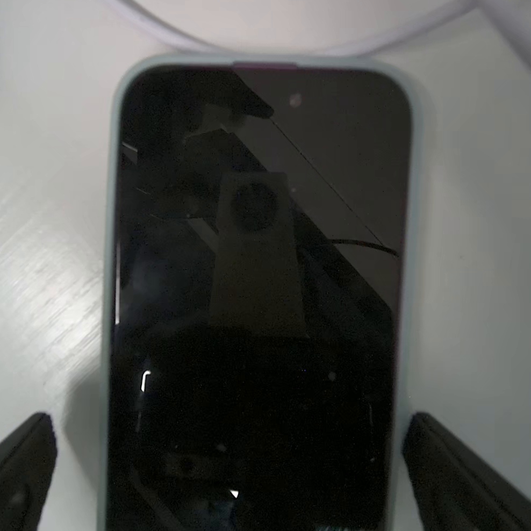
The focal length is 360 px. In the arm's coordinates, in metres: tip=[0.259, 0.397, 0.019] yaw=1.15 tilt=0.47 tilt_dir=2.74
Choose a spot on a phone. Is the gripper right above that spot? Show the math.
Phone: pixel (259, 188)
Where the gripper would land: (230, 432)
Gap right in the picture: about 0.007 m
Gap up in the picture: about 0.059 m
Picture right, in the arm's axes = (cos(yaw), sin(yaw)) = (cos(1.15), sin(1.15)) = (0.408, 0.913)
Picture up, in the arm's axes = (-sin(yaw), cos(yaw)) = (-0.913, 0.408)
Move = gap right * picture right + gap up * picture up = 0.007 * (0.408, 0.913) + 0.059 * (-0.913, 0.408) = (-0.051, 0.030) m
Target = tip + move = (0.259, 0.397) + (-0.051, 0.030) = (0.208, 0.427) m
Length of the move = sqrt((-0.051)^2 + 0.030^2) = 0.059 m
Lined up (within 0.02 m)? 0.059 >= 0.02, so no
